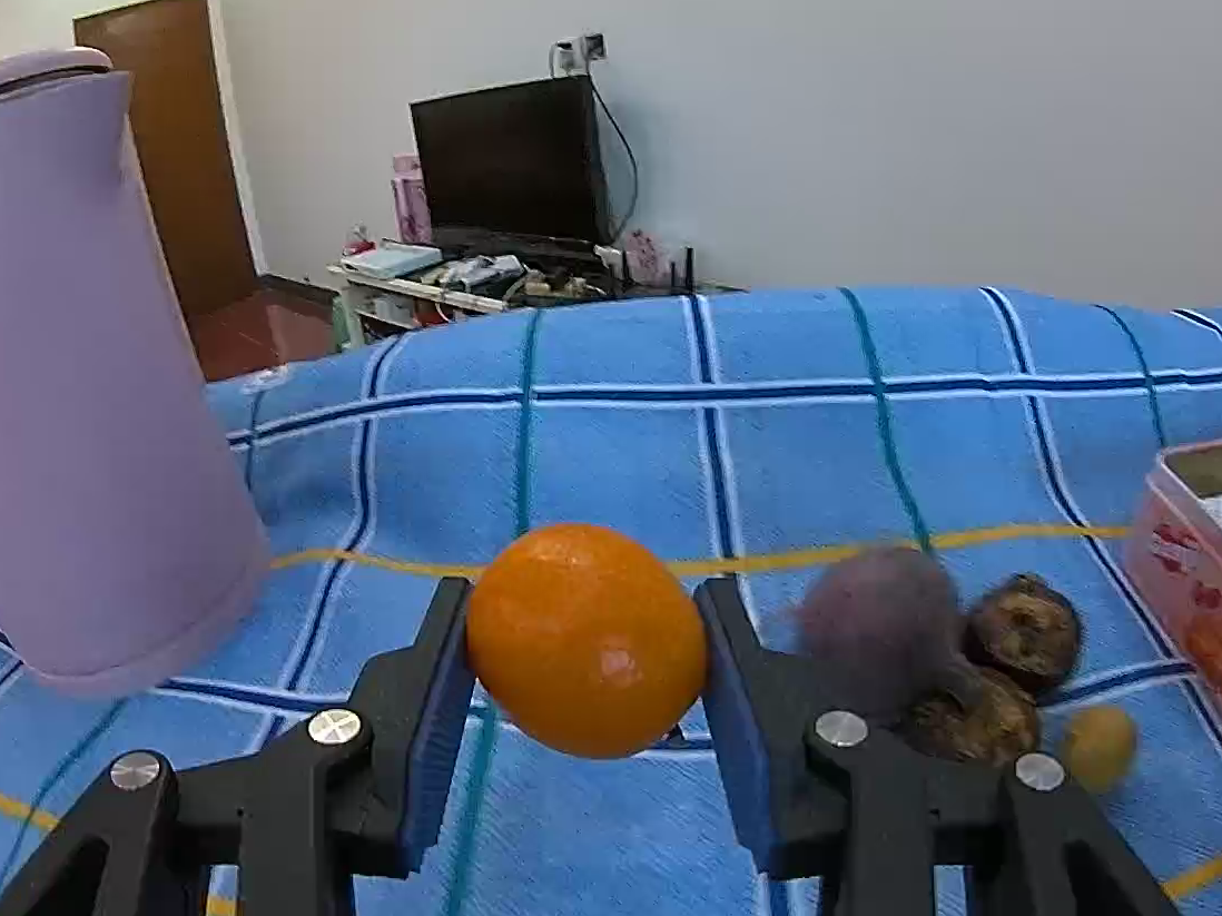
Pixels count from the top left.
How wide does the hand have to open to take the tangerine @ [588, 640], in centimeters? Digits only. 3.8
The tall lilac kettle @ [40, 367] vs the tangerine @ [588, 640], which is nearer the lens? tangerine
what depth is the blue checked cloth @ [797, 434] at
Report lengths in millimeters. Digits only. 279
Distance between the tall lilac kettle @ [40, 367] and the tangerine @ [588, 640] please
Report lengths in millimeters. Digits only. 196
